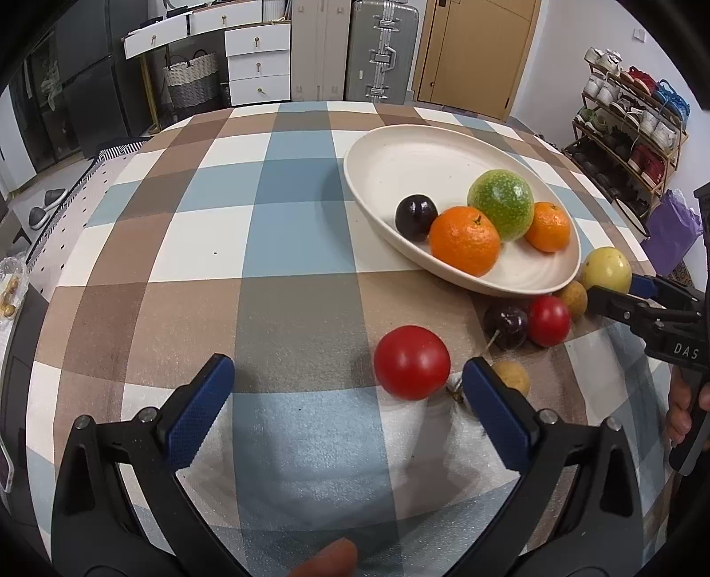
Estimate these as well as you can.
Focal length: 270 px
Query: I'd like the distance from the camera to the point at <404, 312>. I need it in cm.
Result: Estimated at 14.5 centimetres.
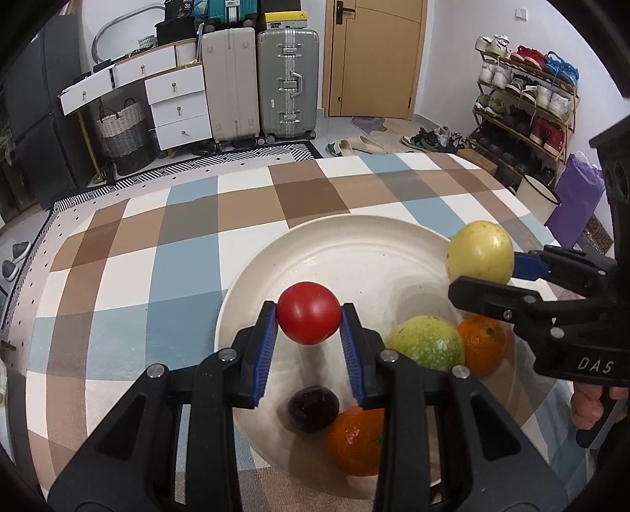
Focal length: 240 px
Query: I'd like the distance from the camera to the point at <264, 49>. I need it in cm.
Result: Estimated at 107.5 centimetres.
